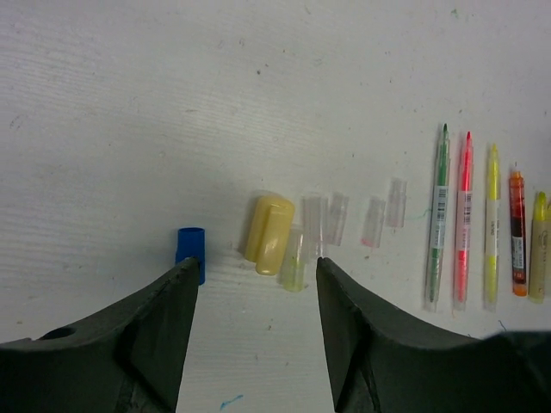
the table located at (x=258, y=77) → the yellow cap located at (x=268, y=234) length: 3.6 inches
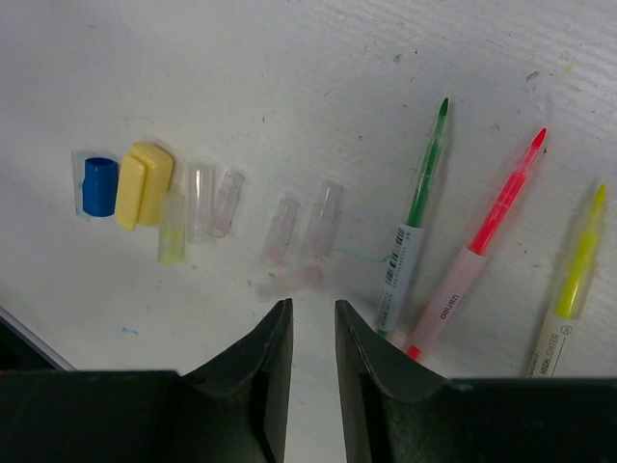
the spot at (x=477, y=88) → the blurred pinkish cap located at (x=289, y=280) length: 4.5 inches
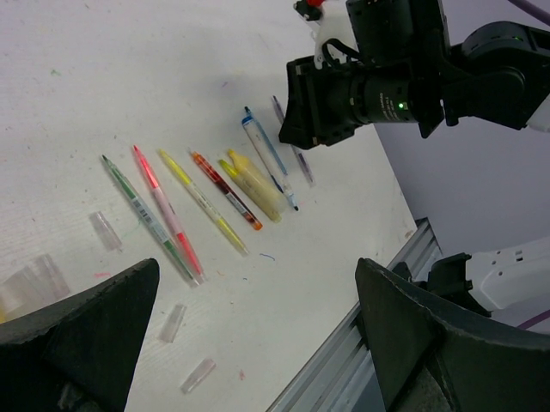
the spot at (x=359, y=277) → the yellow highlighter located at (x=253, y=184) length: 10.7 inches
